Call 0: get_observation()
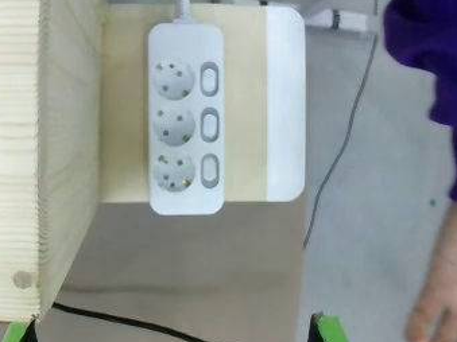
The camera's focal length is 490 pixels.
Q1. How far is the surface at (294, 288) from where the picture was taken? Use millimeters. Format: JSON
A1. {"answer_mm": 570}

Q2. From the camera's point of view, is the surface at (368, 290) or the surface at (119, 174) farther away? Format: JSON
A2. {"answer": "surface at (368, 290)"}

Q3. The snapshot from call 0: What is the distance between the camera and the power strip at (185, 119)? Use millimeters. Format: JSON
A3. {"answer_mm": 438}

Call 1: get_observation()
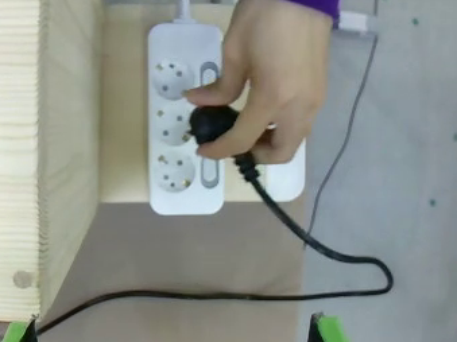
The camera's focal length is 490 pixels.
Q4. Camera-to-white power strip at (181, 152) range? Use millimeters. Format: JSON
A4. {"answer_mm": 440}

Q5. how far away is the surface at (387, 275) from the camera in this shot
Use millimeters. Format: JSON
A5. {"answer_mm": 1601}

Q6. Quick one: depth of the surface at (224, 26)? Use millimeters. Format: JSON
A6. {"answer_mm": 474}

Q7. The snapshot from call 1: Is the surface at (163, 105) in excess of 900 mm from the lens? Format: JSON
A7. {"answer": false}

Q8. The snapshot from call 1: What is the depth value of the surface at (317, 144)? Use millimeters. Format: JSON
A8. {"answer_mm": 1517}

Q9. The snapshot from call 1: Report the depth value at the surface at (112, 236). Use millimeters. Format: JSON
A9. {"answer_mm": 526}

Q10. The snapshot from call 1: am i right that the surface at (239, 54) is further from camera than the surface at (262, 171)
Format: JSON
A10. {"answer": false}

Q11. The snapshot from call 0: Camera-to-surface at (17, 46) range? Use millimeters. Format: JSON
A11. {"answer_mm": 174}

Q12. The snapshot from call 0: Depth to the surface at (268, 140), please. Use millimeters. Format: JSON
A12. {"answer_mm": 494}

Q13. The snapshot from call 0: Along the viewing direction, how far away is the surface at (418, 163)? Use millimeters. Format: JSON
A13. {"answer_mm": 1580}

